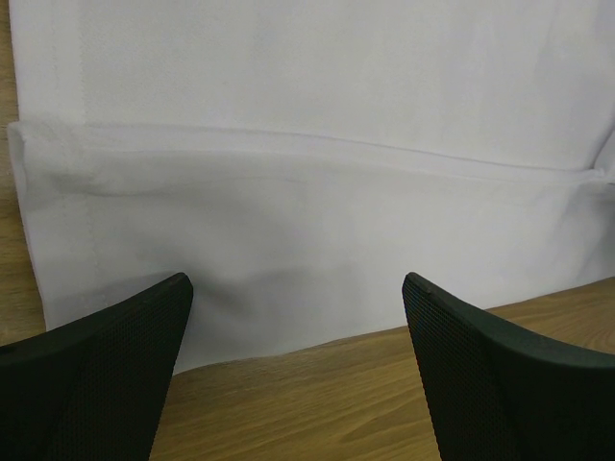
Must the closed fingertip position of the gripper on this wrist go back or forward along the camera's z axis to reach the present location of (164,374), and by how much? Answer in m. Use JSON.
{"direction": "back", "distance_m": 0.025}

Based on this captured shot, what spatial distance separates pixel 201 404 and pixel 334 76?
0.538 feet

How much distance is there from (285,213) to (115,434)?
0.11 m

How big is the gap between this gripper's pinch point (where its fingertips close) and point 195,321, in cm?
4.7

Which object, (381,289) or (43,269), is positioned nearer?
(43,269)

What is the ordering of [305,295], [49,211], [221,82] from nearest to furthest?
[49,211]
[221,82]
[305,295]

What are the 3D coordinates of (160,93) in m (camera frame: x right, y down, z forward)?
(-0.058, -0.055, 0.145)

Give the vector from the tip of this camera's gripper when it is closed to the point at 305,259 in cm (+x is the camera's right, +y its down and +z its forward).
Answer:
(0.4, -0.7, 3.4)

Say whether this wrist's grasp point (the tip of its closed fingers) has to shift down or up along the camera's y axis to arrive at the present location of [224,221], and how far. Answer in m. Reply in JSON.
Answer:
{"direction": "up", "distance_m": 0.025}

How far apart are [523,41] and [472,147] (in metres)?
0.09

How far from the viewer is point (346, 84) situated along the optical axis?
0.608ft

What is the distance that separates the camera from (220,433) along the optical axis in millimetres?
170

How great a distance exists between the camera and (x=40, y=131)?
0.418ft

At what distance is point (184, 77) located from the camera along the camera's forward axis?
0.15m

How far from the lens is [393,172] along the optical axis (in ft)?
0.67

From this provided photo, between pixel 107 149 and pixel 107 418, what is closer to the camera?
pixel 107 418

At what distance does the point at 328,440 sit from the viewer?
0.20 meters

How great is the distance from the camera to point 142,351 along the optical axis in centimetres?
10.8

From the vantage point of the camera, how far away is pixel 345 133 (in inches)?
7.39

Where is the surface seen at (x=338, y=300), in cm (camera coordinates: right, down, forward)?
(1.5, 3.4, 19.5)

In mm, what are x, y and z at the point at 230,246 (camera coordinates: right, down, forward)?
(-35, 5, 164)

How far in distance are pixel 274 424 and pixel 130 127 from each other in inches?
5.85

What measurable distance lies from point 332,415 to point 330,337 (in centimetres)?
4.4

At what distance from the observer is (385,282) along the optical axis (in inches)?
8.25

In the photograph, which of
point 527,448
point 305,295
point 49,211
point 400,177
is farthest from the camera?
point 400,177

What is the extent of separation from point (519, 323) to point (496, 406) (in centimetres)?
23.6
